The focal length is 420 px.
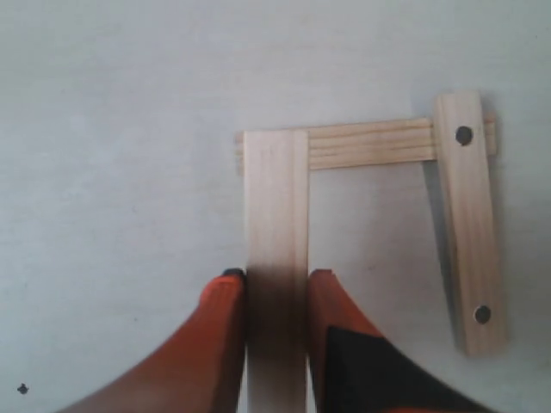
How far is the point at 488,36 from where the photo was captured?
0.18 meters

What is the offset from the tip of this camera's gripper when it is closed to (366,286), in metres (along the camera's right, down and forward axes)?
(0.037, 0.009, 0.056)

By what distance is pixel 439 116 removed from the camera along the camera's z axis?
169 mm

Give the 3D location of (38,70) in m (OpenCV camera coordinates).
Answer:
(-0.093, -0.046, 0.169)

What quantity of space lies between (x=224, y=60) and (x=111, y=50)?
0.04 m

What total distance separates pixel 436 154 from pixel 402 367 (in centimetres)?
12.3

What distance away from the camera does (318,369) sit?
71mm

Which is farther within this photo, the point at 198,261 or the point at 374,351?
the point at 198,261

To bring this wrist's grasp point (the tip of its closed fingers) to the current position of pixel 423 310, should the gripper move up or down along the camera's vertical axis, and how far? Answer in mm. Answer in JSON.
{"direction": "down", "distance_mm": 19}

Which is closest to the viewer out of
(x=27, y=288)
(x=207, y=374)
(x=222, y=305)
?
(x=207, y=374)

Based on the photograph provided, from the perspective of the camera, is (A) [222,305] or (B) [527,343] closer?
(A) [222,305]

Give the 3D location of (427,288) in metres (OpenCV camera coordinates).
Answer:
(0.064, 0.042, 0.177)

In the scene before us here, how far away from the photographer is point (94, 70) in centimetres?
17.1

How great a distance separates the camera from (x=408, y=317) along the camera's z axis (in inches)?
6.95

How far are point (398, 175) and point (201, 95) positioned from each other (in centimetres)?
8.9

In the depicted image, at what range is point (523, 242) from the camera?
0.592ft

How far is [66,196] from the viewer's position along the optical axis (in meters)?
0.17

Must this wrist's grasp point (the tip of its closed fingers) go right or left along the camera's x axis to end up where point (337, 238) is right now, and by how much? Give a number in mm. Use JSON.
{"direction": "right", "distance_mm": 25}

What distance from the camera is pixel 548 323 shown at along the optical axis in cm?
18.0

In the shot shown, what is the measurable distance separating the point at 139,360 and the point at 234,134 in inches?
3.86

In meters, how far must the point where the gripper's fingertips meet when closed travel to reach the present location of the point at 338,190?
0.07

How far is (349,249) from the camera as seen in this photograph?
0.581 ft

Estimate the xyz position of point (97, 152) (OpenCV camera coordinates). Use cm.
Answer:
(-7.0, -1.4, 17.0)

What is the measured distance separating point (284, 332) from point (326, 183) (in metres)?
0.09

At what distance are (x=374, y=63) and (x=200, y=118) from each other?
7.7 centimetres

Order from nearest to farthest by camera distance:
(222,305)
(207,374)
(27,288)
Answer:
(207,374), (222,305), (27,288)

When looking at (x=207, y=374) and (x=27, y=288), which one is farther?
(x=27, y=288)
